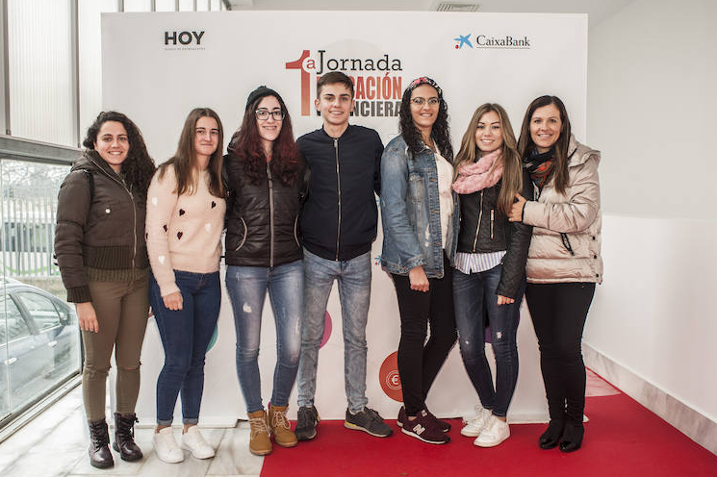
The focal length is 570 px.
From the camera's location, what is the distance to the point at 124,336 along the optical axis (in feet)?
7.83

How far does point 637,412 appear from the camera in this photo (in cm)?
311

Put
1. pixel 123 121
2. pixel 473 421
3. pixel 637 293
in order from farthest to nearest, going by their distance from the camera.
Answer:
pixel 637 293
pixel 473 421
pixel 123 121

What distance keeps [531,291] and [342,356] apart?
1.01m

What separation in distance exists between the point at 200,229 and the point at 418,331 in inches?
42.0

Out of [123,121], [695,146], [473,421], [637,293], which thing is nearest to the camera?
[123,121]

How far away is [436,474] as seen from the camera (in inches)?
93.0

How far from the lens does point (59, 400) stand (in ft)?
10.8

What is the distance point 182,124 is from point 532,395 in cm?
231

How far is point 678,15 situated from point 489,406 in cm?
479

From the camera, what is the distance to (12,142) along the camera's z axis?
106 inches

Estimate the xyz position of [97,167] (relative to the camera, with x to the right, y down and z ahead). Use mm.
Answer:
(-1057, -286, 2279)

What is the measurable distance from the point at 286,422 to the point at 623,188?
5453mm

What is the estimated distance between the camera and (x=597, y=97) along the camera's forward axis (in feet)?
24.1

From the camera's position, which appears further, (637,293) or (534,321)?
(637,293)

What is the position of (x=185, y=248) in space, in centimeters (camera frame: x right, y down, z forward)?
(-72, 4, 235)

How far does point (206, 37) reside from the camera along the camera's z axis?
2.82 meters

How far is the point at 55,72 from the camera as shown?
3175 mm

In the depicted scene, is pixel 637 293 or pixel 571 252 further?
pixel 637 293

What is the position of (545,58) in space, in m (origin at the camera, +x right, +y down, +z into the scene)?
(0.94, -0.91, 2.90)

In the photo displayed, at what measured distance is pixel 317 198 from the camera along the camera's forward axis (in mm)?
2523

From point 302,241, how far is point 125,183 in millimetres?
796

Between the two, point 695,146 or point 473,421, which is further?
point 695,146
